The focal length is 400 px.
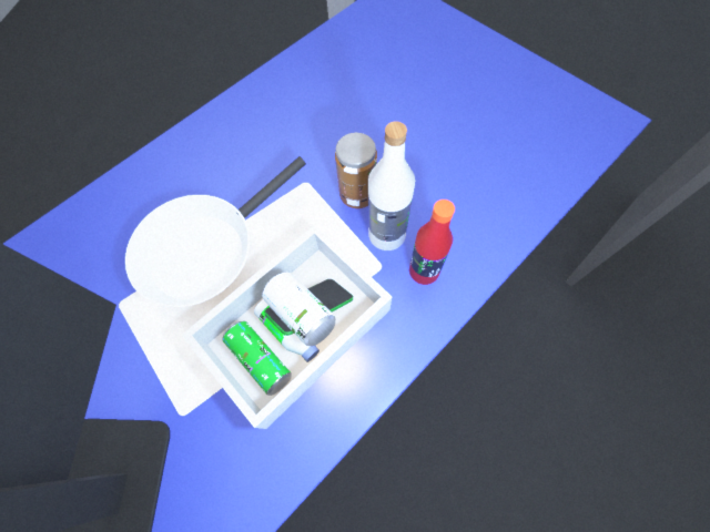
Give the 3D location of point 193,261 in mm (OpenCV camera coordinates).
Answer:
(-325, -10, 805)

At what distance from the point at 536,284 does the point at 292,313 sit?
139.5 centimetres

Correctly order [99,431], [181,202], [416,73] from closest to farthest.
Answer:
[99,431]
[181,202]
[416,73]

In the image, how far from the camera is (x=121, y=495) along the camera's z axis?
0.64 m

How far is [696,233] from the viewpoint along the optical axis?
5.865ft

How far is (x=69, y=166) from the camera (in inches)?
81.07

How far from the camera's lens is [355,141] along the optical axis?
72.9 centimetres

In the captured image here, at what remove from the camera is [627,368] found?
5.140 ft

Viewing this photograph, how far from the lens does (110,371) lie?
728mm

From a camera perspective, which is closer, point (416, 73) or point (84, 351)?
point (84, 351)

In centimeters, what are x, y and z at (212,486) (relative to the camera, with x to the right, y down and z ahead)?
(-23.1, 35.7, 64.9)

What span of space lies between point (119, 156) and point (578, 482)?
8.215ft

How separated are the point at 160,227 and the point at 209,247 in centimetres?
11.2

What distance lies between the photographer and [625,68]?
2198 mm

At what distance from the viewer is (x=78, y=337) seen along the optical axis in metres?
0.57

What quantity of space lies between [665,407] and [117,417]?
1.80 meters

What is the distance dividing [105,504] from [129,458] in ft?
0.24

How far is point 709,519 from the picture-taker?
136.1cm

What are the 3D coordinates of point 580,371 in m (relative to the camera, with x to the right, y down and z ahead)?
(0.885, 0.415, 1.568)

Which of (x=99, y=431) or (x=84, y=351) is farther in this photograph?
(x=99, y=431)

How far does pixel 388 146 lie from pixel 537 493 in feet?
4.66

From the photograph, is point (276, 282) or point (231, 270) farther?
point (231, 270)

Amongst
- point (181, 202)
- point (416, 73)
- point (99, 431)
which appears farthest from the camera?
point (416, 73)
